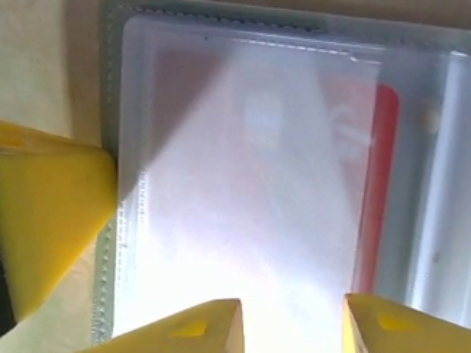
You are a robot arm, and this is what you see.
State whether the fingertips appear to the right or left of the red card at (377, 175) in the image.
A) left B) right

A

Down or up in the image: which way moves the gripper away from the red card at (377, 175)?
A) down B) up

A

